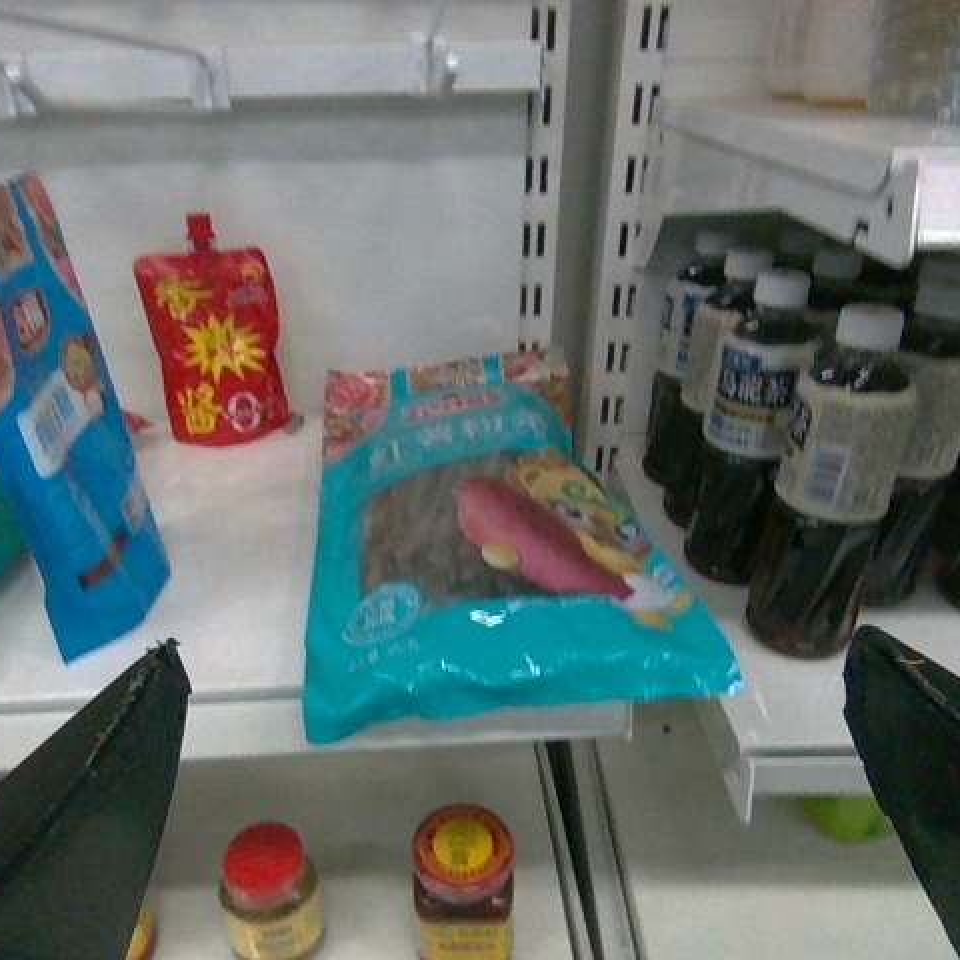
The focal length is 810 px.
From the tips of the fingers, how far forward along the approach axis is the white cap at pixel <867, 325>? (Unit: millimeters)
about 320 mm

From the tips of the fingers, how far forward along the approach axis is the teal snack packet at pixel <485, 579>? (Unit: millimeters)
about 251 mm

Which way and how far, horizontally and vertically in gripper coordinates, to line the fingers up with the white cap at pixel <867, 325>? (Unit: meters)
right by 0.211 m, then down by 0.060 m

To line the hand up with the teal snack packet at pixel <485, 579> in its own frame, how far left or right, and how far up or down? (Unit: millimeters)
right by 16 mm, then down by 168 mm

